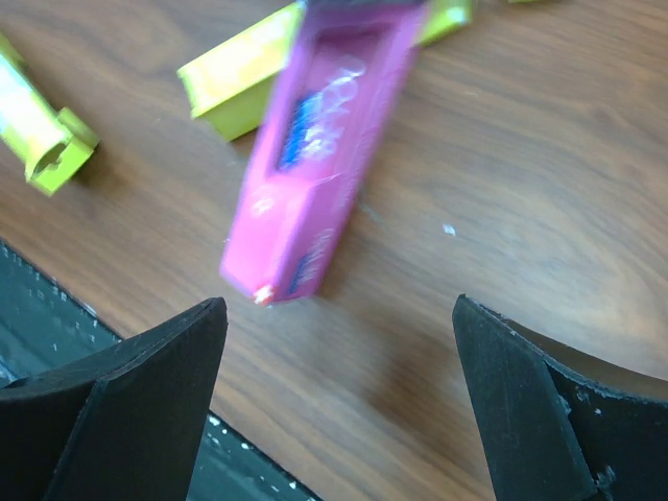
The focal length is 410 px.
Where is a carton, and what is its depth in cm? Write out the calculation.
Pixel: (319, 157)
Edge pixels: (263, 125), (370, 161)
Size in pixels = sqrt((370 - 263)^2 + (161 - 125)^2) = 113 px
Actual size: about 5.0 cm
Depth = focal length * actual size / size in pixels = 410 * 5.0 / 113 = 18.1 cm
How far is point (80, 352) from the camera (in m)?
0.260
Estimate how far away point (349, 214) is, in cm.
23.7
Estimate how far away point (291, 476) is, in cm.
22.6
